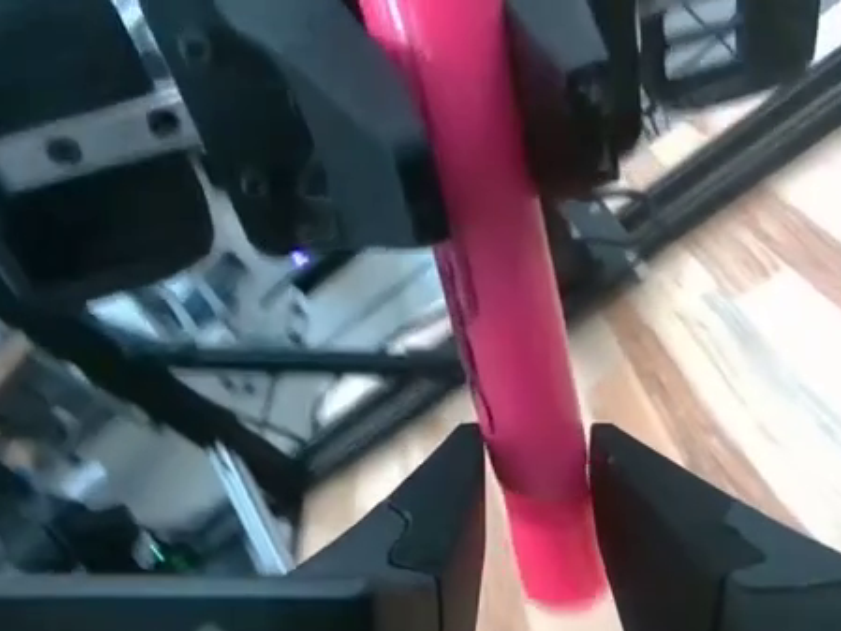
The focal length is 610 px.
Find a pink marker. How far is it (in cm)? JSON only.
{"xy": [441, 36], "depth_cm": 7.5}
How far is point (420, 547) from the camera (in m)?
0.063
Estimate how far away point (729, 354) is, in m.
0.410
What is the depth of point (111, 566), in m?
0.668
